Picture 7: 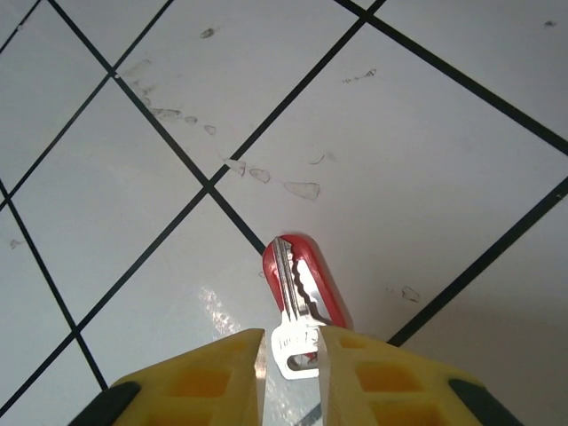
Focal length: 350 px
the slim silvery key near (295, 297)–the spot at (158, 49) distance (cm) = 15.1
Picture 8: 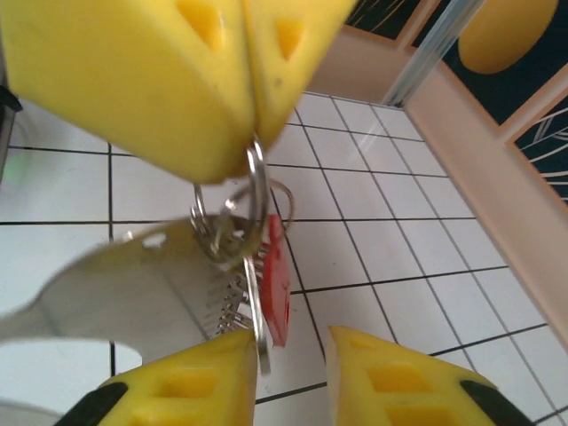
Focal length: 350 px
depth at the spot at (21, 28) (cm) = 4.2
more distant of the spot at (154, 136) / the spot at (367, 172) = spot at (367, 172)
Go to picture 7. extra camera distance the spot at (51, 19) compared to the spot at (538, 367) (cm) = 11.9
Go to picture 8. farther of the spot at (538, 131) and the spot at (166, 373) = spot at (538, 131)
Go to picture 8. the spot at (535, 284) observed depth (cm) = 58.4
